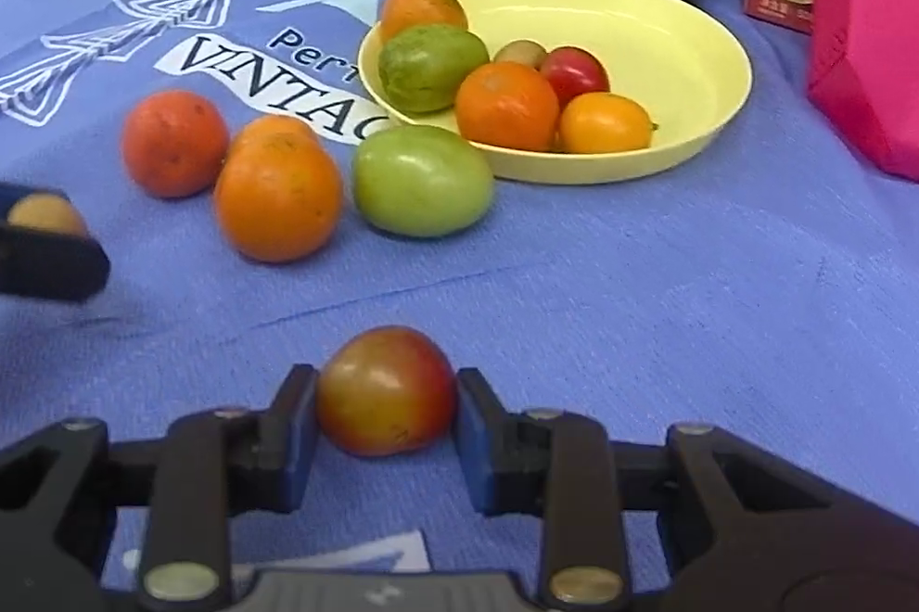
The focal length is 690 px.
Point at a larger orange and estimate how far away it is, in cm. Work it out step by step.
Pixel: (505, 104)
Edge pixels: (456, 95), (559, 115)
Size in pixels = √((559 − 456)² + (115 − 95)²) = 105 px
Real size ≈ 4.0 cm
Distance from the camera = focal length × real size ÷ size in pixels = 690 × 4.0 ÷ 105 = 26.3 cm
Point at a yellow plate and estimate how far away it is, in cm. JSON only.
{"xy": [665, 54], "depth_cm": 32.9}
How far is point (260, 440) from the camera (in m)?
0.100
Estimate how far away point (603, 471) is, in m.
0.078
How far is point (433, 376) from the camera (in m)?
0.133
